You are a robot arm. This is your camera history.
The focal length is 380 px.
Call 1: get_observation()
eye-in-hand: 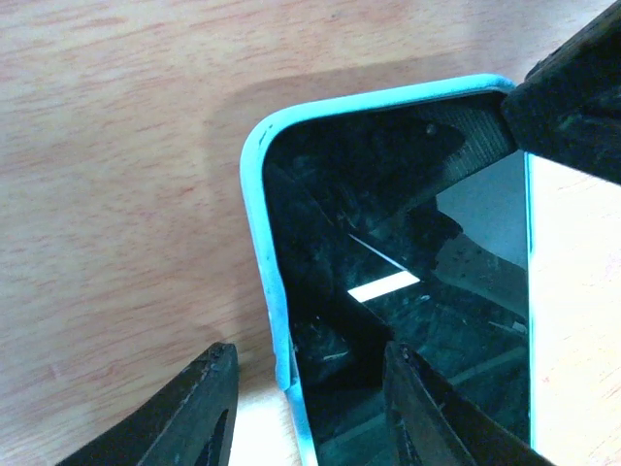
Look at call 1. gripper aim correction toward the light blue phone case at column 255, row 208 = left 12 millimeters, then up 41 millimeters
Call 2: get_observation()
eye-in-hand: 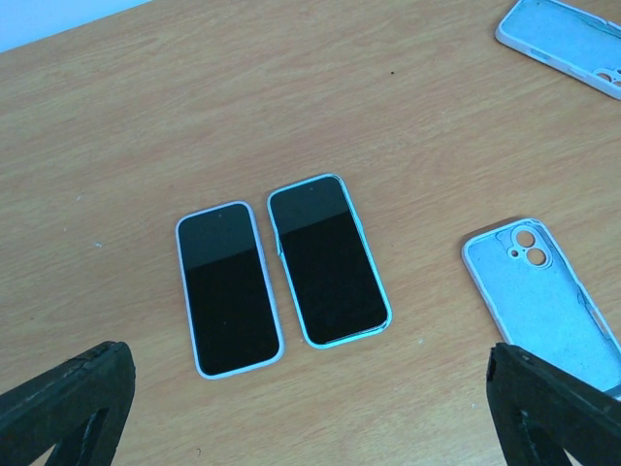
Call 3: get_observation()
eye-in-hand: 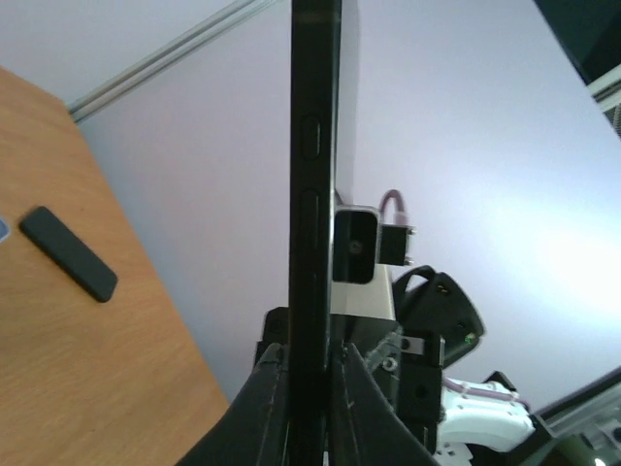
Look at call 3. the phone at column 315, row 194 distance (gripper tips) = 47 millimeters
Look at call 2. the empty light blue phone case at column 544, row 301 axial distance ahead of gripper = 190 millimeters
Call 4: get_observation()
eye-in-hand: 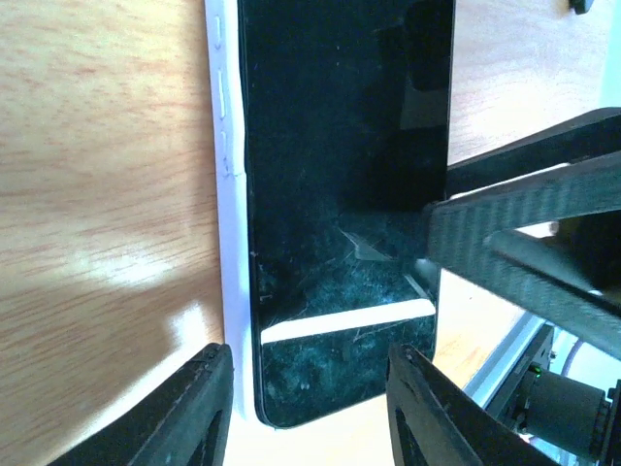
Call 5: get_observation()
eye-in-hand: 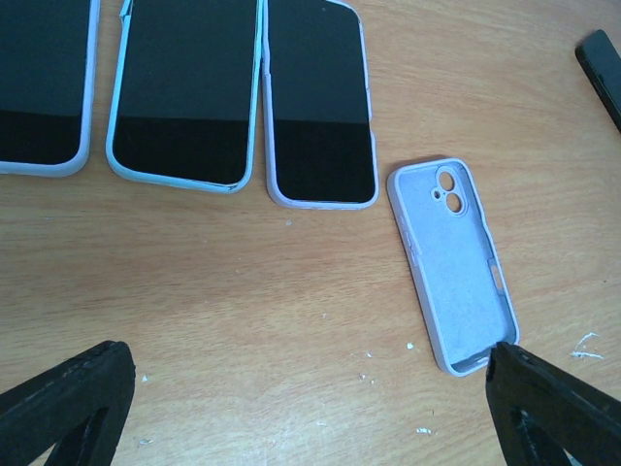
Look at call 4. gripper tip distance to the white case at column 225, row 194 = 48 millimeters
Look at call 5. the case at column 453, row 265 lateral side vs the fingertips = right
